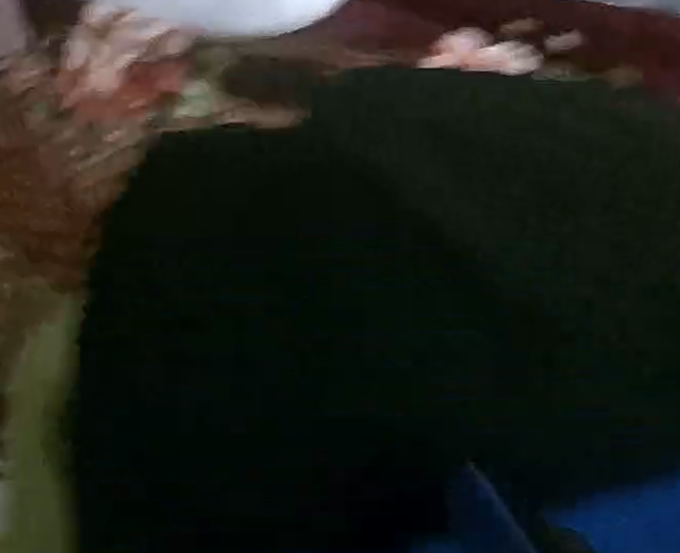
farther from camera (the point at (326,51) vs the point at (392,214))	the point at (326,51)
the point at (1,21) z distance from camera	44.4 cm
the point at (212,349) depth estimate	14.3 cm
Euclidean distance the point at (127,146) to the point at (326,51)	15.5 cm
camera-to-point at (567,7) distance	38.8 cm
